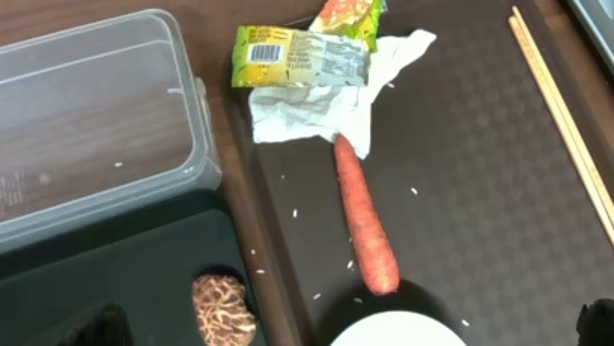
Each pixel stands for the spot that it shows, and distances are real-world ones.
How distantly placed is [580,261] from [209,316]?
0.298 meters

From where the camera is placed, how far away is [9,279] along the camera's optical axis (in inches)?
16.56

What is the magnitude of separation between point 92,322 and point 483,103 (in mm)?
397

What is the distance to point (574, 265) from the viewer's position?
1.251 ft

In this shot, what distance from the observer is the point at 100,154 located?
1.448 ft

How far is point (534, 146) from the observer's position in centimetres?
40.8

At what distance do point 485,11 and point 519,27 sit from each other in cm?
3.6

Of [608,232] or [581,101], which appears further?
[581,101]

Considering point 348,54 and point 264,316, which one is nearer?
point 264,316

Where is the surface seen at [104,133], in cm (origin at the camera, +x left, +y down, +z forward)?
(17.5, -3.6, 44.7)

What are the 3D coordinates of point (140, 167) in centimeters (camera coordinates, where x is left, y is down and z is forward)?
(14.0, -0.5, 43.5)

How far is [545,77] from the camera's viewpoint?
1.381 ft

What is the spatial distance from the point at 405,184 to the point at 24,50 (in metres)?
0.306

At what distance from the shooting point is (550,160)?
0.404 metres

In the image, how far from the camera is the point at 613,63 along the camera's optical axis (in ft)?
1.281

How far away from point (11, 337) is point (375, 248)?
29.4 cm

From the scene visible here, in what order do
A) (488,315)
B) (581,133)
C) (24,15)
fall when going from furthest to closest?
(24,15), (581,133), (488,315)

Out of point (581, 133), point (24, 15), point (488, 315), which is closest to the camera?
point (488, 315)

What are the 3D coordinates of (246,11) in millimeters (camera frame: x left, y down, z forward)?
(57, -156, 472)

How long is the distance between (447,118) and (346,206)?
0.122m

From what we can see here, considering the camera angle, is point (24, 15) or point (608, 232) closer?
point (608, 232)

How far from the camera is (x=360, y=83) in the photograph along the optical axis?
408 mm

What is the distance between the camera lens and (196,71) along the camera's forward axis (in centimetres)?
45.9
